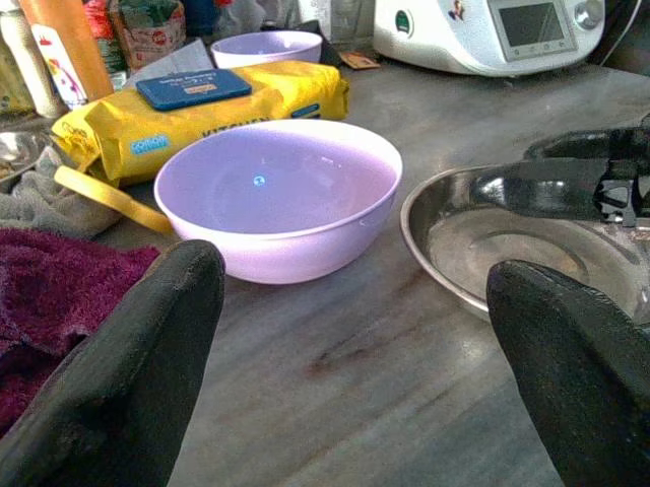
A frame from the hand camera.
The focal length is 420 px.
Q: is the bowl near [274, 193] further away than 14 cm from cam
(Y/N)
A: Y.
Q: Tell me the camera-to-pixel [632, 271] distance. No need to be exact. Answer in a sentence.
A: The range from the camera to pixel [632, 271] is 22 cm.
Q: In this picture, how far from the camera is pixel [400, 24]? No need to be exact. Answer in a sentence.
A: From the lens, pixel [400, 24] is about 57 cm away.
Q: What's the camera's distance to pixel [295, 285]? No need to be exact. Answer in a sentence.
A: Pixel [295, 285] lies at roughly 25 cm from the camera.
